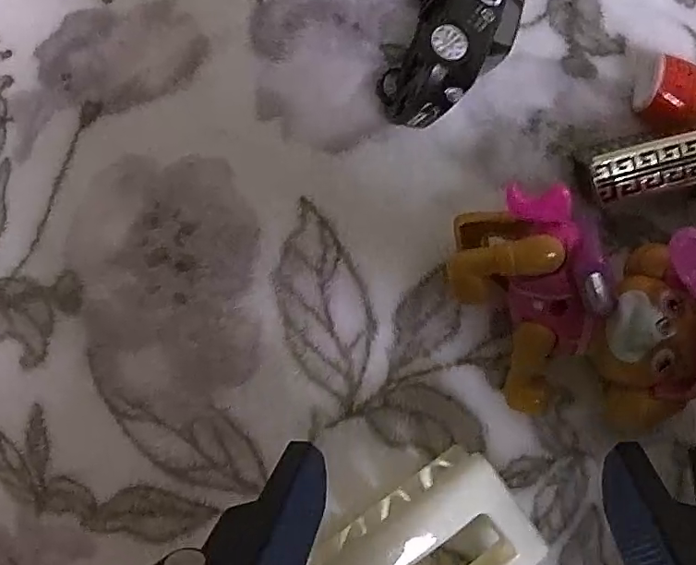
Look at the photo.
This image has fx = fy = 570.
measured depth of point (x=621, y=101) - 6 in
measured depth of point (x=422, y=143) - 6 in
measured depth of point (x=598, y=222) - 6 in
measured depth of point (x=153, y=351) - 6 in
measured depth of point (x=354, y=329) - 6 in
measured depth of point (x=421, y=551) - 4 in
